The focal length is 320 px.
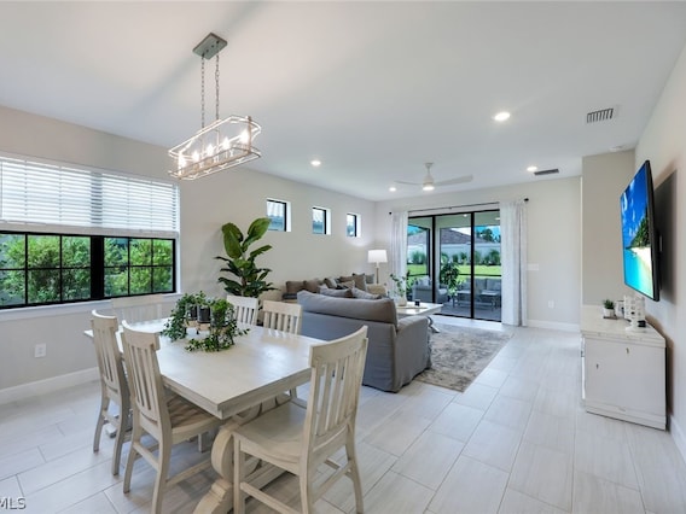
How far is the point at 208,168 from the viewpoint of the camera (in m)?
2.27

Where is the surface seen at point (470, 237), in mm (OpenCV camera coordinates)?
(2713, -428, 7039)

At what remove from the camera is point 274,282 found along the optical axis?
556 centimetres

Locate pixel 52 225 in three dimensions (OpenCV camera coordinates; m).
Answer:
(-2.99, -0.33, 3.12)

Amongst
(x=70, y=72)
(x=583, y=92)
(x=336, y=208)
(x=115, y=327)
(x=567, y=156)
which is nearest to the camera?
(x=115, y=327)

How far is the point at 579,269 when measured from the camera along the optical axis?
19.2 ft

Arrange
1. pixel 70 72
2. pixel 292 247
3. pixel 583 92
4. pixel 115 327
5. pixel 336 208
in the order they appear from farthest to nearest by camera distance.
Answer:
pixel 336 208, pixel 292 247, pixel 583 92, pixel 70 72, pixel 115 327

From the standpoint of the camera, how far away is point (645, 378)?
8.93 ft

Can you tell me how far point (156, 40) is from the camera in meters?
2.04

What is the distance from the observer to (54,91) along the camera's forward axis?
2614 mm

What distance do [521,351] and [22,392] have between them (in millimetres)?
5878

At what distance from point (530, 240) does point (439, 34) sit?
524 cm

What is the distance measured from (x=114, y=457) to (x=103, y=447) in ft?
1.39

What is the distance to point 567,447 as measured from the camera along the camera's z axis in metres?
2.41

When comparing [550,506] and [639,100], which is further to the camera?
[639,100]

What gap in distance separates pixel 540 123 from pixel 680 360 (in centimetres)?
245

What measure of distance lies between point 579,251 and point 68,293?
24.8ft

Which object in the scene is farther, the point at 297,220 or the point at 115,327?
the point at 297,220

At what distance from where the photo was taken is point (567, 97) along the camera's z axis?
2.96m

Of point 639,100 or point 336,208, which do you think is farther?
point 336,208

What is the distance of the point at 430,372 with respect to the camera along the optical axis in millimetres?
3803

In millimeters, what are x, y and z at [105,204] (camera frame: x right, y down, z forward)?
(-2730, -602, 3516)

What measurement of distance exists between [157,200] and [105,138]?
0.86 metres
